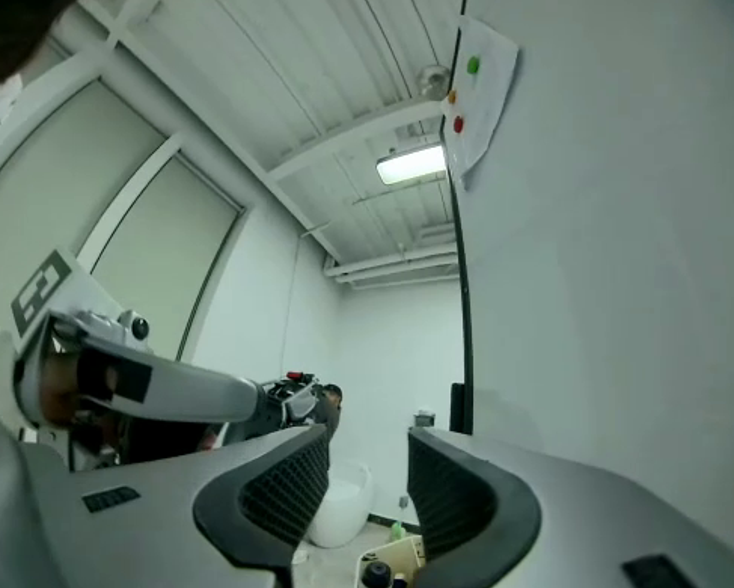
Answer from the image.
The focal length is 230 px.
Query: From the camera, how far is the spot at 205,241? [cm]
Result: 166.8 centimetres
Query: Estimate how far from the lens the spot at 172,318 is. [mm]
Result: 1349 millimetres
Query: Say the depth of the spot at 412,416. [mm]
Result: 2089 millimetres
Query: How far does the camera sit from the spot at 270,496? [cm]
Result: 5.6 centimetres
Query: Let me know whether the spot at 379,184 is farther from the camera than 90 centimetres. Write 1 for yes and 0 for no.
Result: 1
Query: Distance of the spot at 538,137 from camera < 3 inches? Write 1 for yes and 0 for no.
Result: 0
